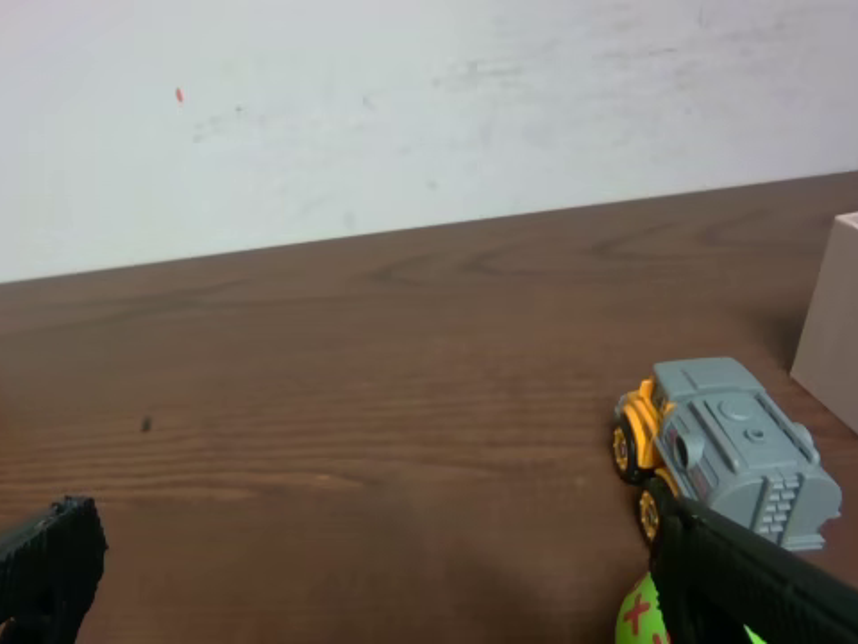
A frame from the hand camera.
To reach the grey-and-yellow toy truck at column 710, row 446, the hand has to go right.
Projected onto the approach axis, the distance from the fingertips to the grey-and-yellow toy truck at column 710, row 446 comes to 11.2 cm.
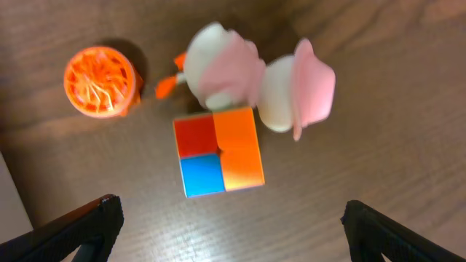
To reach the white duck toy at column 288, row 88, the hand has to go right.
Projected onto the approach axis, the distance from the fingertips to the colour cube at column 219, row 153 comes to 5.4 cm.
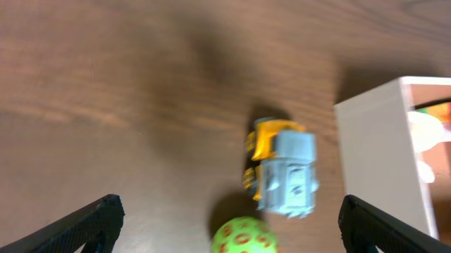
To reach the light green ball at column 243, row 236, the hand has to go right.
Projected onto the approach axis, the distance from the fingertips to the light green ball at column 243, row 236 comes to 7.0 cm.
